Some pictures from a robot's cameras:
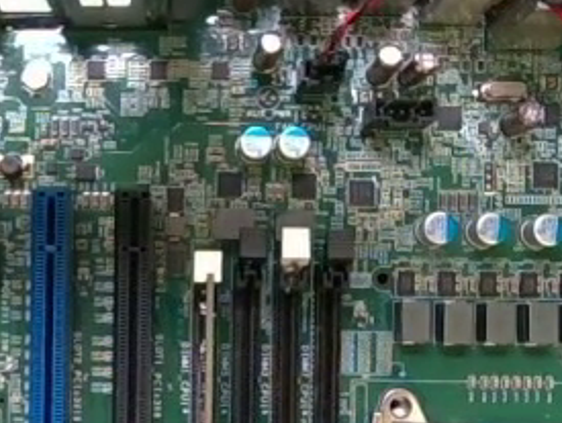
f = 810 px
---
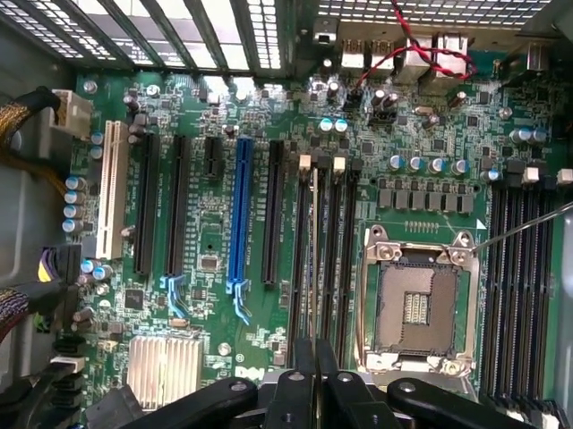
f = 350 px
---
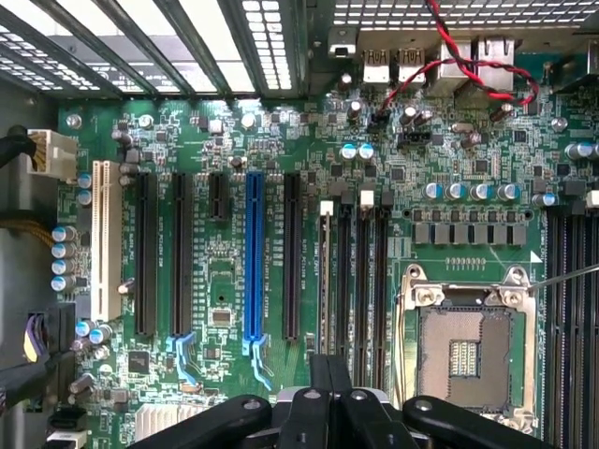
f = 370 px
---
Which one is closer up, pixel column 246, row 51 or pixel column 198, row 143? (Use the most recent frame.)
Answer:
pixel column 246, row 51
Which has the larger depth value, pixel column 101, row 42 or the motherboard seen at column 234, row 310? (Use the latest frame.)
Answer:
motherboard seen at column 234, row 310
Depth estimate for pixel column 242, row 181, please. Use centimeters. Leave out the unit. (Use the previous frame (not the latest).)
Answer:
22.1
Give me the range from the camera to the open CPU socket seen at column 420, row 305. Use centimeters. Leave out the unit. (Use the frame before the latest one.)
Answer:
22.6
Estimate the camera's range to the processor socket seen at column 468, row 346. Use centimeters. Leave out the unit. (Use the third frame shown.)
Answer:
20.3
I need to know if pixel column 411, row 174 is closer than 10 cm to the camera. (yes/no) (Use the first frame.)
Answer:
no
